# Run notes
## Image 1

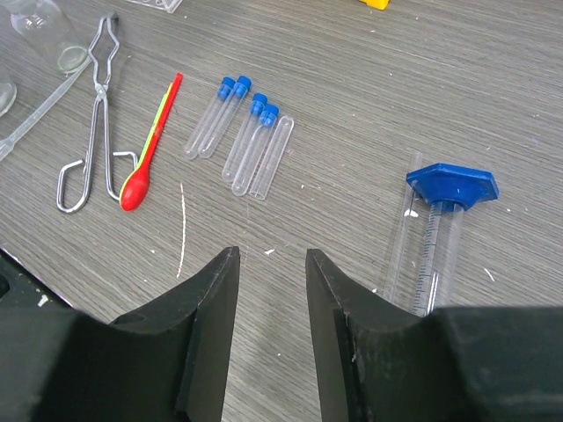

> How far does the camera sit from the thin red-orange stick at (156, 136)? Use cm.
About 30.6 cm.
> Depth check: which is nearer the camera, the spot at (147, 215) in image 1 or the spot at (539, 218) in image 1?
The spot at (539, 218) in image 1.
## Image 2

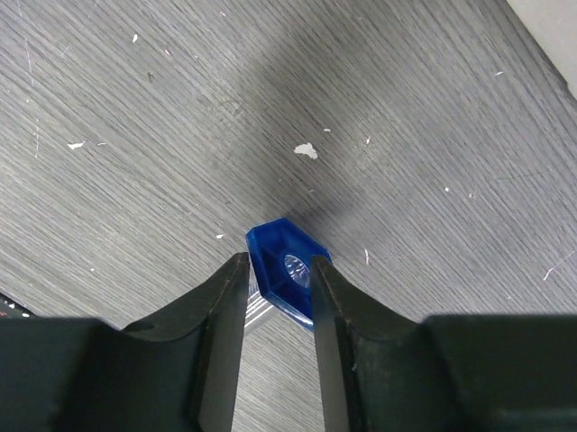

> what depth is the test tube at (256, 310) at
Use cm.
About 20.5 cm.
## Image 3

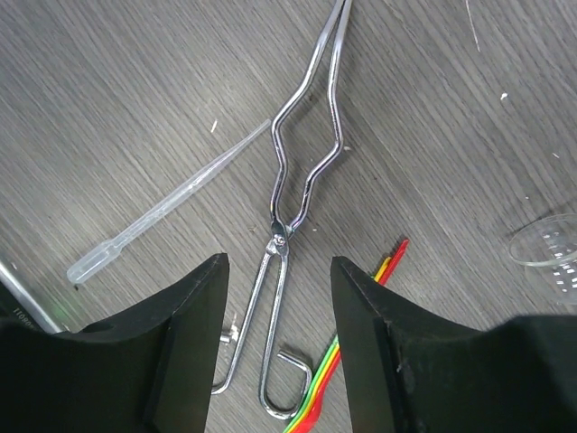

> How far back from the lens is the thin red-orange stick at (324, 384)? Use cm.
About 20.7 cm.
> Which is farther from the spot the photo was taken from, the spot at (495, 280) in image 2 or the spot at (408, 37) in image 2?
The spot at (495, 280) in image 2.
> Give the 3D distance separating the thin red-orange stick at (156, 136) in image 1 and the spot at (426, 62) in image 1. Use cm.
About 24.6 cm.
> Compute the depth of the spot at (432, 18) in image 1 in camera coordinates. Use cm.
About 31.7 cm.
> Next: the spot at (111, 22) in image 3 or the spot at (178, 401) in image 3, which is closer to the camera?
The spot at (178, 401) in image 3.
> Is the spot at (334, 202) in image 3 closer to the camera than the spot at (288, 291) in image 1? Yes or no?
Yes.
